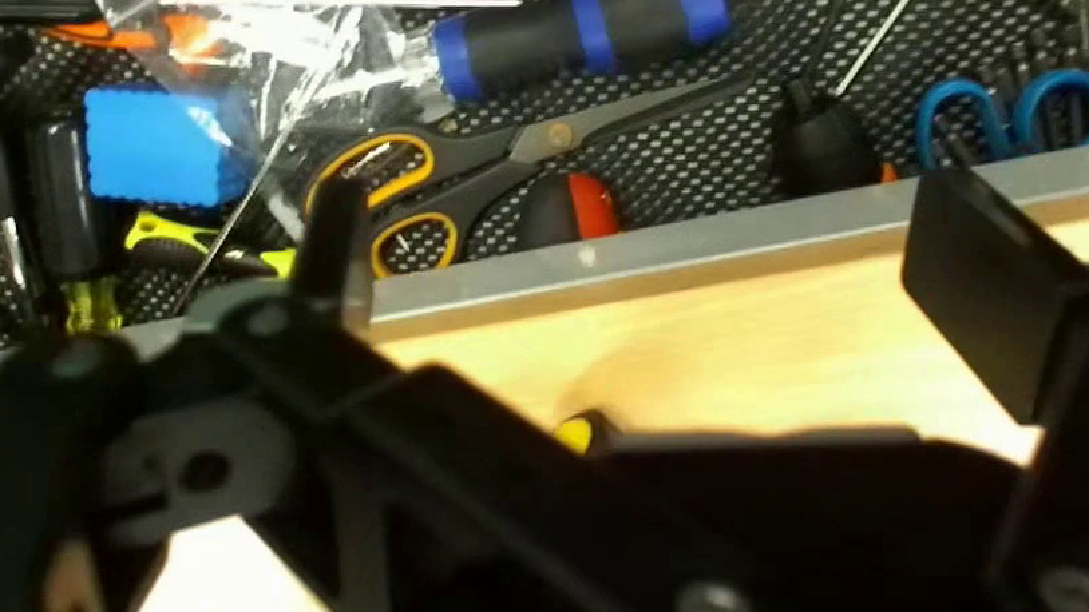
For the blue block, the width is 46 mm.
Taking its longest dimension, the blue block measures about 70 mm.
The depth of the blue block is 391 mm.
